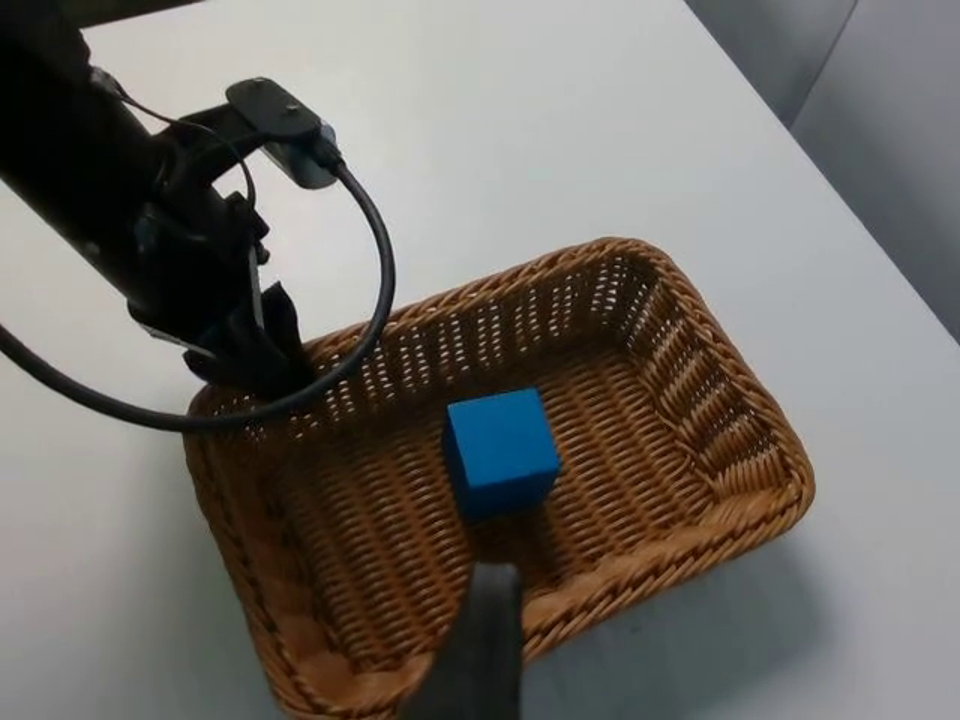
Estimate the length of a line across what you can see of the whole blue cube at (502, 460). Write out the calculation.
Real span ≈ 6.8 cm
Opposite edges: (487, 397), (514, 511)
Span in pixels = sqrt((514 - 487)^2 + (511 - 397)^2) = 117 px
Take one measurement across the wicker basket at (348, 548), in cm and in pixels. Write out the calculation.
Real span ≈ 29.9 cm
Opposite edges: (238, 596), (734, 350)
Span in pixels = sqrt((734 - 238)^2 + (596 - 350)^2) = 554 px
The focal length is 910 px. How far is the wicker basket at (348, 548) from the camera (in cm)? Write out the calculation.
Distance = focal length * real span / span in pixels = 910 * 29.9 / 554 = 49.1 cm
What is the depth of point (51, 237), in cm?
58.7
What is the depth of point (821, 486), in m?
0.56
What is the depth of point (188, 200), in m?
0.39
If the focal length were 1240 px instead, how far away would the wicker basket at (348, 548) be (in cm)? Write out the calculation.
Distance = focal length * real span / span in pixels = 1240 * 29.9 / 554 = 66.9 cm
